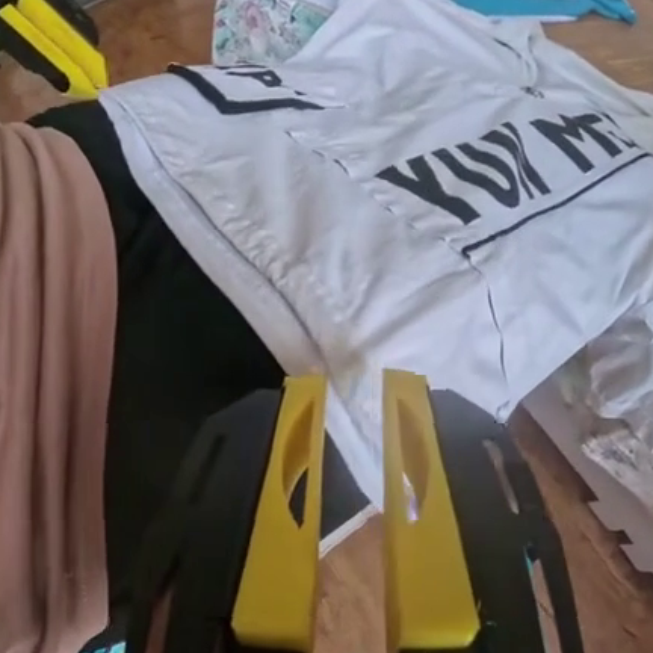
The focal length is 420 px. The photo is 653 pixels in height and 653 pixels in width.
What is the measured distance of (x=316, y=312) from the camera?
0.290 meters

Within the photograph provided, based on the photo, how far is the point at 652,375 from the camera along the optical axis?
46.1 centimetres

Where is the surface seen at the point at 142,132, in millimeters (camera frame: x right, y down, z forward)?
(-182, -195, 380)

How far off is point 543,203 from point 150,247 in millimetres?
436

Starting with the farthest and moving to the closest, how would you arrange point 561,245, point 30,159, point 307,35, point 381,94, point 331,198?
point 307,35, point 381,94, point 561,245, point 331,198, point 30,159

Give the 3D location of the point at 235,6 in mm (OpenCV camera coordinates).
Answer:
(-264, -896, 994)

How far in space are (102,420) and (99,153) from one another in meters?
0.265

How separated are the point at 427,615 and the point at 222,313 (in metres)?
0.245

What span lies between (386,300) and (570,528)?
1.037m

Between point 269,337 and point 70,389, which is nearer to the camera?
point 70,389

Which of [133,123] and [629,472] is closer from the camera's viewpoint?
[133,123]

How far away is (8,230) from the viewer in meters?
0.223

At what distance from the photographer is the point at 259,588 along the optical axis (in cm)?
6.0

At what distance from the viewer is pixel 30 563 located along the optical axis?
0.578 ft

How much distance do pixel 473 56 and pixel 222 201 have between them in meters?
0.570

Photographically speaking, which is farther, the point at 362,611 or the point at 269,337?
the point at 362,611

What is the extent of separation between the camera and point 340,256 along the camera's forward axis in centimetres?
32.8

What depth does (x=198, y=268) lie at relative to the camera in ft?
0.966

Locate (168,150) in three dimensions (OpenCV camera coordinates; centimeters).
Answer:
(-14.9, -16.8, 37.2)

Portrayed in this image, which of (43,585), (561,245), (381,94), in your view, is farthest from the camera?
(381,94)

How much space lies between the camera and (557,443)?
3.127 ft

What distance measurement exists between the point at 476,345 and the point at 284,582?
299 mm

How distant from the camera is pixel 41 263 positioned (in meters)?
0.234
